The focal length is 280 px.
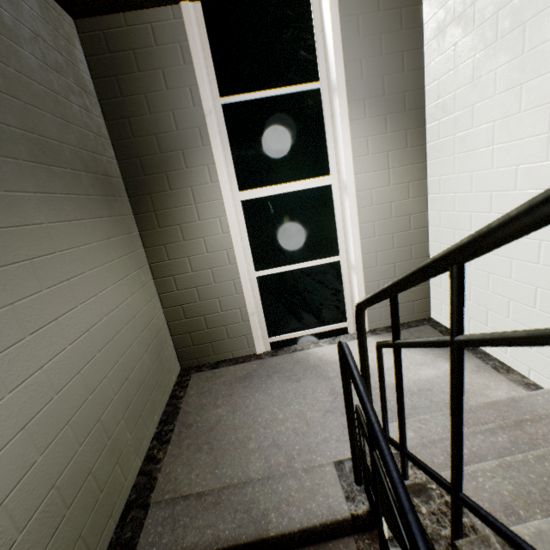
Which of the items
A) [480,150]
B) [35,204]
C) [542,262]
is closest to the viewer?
[35,204]

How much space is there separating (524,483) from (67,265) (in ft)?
7.81

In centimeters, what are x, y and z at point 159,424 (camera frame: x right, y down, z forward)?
(-99, 128, 237)

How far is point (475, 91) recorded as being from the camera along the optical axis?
83.2 inches

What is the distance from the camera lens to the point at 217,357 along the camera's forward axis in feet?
10.4

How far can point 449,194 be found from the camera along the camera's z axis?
2.59 m

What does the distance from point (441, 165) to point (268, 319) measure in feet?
7.86

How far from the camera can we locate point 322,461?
5.85 ft

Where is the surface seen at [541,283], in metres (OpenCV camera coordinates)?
(1.84, 0.06, 1.89)

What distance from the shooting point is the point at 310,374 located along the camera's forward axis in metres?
2.65

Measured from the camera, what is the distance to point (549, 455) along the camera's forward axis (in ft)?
3.54

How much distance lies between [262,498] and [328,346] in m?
1.66

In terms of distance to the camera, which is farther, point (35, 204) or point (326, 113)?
point (326, 113)

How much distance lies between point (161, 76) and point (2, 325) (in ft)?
7.67

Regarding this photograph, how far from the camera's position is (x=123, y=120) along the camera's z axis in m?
2.48

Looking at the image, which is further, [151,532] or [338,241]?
[338,241]

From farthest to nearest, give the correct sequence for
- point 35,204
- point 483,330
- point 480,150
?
1. point 483,330
2. point 480,150
3. point 35,204

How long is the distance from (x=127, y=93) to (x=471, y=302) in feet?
12.0

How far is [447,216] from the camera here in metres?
2.68

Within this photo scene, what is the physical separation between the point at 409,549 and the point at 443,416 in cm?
102

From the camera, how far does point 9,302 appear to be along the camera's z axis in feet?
4.02

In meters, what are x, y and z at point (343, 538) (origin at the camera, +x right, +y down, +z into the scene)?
(0.38, 1.45, 1.52)

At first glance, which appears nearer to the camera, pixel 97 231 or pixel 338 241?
pixel 97 231
